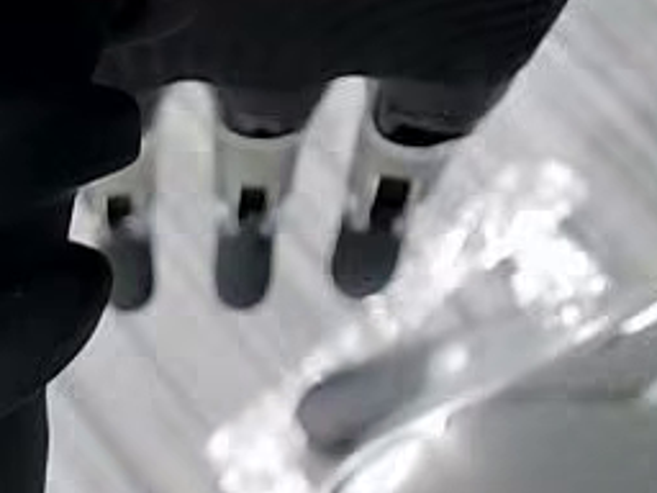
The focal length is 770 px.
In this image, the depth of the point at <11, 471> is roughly 61 mm.
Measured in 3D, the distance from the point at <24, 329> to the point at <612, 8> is 659 mm.
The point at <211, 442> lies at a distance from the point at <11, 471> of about 514 mm.
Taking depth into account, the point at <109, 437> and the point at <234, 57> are 505 mm apart.
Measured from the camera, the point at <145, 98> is 112 mm away.
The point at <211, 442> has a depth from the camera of 557 mm.
